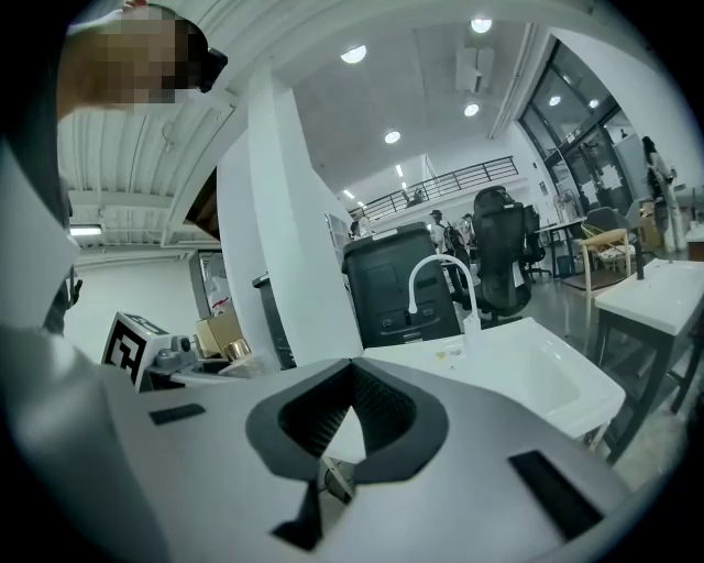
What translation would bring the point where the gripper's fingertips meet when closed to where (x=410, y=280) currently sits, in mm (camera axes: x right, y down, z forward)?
(208, -43, 444)

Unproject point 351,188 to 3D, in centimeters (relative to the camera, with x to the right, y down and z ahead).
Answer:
(-2.0, -333.6, 576.5)

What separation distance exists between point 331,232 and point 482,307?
1976 millimetres

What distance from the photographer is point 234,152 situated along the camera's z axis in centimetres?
114.4

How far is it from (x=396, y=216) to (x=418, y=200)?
1014mm

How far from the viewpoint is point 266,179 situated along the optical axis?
618mm

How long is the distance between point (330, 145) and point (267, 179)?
5.056m

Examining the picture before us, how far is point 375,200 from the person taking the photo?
5.596 m

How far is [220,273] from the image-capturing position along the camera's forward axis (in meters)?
1.850

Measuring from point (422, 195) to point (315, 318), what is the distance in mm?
5985

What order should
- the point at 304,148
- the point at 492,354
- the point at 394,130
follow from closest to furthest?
the point at 492,354, the point at 304,148, the point at 394,130

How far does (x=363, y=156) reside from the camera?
4.873 metres

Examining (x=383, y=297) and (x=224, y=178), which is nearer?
(x=383, y=297)

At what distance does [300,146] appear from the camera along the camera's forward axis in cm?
72.9

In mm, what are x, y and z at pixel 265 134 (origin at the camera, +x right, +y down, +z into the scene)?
(-423, -703, 609)

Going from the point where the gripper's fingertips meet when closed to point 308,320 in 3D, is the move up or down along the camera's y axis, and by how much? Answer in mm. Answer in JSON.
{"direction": "down", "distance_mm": 105}

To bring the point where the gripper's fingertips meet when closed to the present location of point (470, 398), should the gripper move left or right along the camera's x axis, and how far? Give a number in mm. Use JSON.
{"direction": "right", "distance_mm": 55}

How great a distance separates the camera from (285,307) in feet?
2.083

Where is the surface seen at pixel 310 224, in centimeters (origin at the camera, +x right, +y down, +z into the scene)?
(-17.0, -21.9, 65.8)

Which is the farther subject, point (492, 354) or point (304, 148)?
point (304, 148)

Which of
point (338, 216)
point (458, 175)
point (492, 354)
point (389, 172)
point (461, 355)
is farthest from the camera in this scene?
point (389, 172)

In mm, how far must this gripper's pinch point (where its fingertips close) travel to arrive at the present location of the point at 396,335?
851

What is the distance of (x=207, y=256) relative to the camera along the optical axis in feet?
5.677

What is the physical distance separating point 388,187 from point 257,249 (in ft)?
18.908

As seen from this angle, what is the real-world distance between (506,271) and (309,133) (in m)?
5.281

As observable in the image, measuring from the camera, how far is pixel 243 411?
4.4cm

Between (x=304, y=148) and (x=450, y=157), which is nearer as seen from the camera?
(x=304, y=148)
